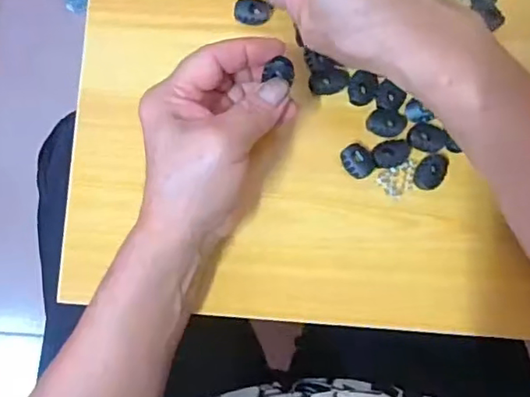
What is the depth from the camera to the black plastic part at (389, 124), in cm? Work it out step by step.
Edge pixels: (366, 123), (407, 123)
Real size parallel to the image plane ~ 2.6 cm
Size in pixels = 407 - 366 = 41 px
Focal length ~ 560 px
Depth = focal length * real size / size in pixels = 560 * 2.6 / 41 = 35.5 cm
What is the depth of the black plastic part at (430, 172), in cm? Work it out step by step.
Edge pixels: (430, 153), (430, 190)
Real size parallel to the image plane ~ 2.3 cm
Size in pixels = 190 - 153 = 37 px
Depth = focal length * real size / size in pixels = 560 * 2.3 / 37 = 34.8 cm
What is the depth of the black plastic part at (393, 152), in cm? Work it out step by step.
Edge pixels: (371, 154), (410, 154)
Real size parallel to the image plane ~ 2.4 cm
Size in pixels = 410 - 371 = 39 px
Depth = focal length * real size / size in pixels = 560 * 2.4 / 39 = 34.5 cm
